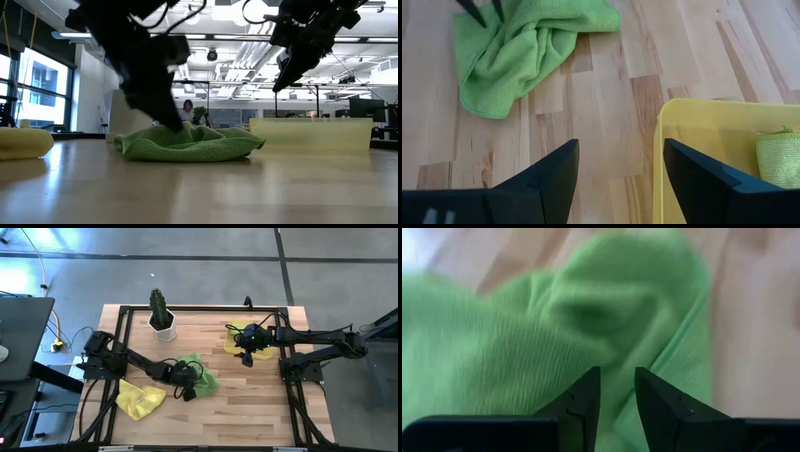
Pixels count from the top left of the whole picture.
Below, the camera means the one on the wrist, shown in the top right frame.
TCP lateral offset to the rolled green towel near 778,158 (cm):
15 to the right
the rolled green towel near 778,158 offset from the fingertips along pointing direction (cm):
6
